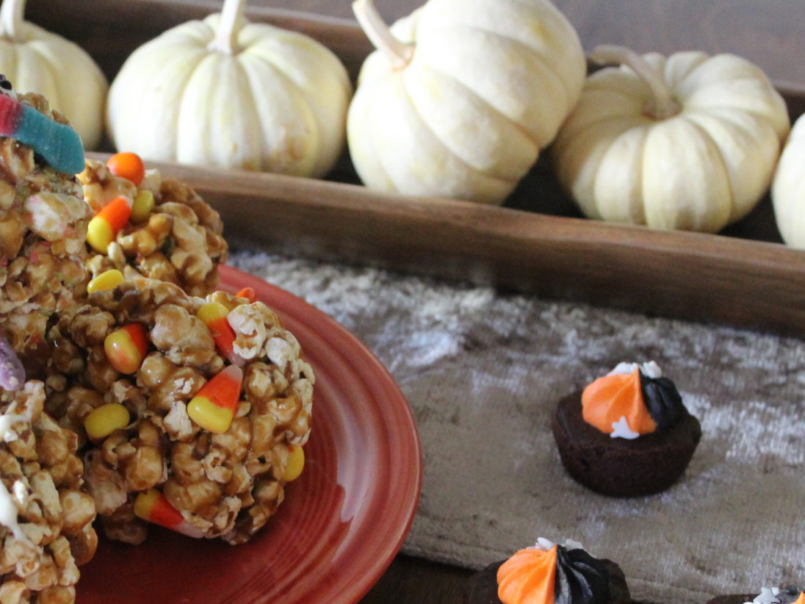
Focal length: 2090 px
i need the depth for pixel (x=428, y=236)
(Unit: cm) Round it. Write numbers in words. Eighty centimetres.
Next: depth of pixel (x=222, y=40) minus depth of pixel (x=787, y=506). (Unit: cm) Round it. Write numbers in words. Thirteen centimetres.
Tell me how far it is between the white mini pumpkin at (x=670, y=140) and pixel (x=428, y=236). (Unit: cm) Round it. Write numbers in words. Ten centimetres.
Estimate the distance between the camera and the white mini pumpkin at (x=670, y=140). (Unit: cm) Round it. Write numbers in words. Eighty-one centimetres.
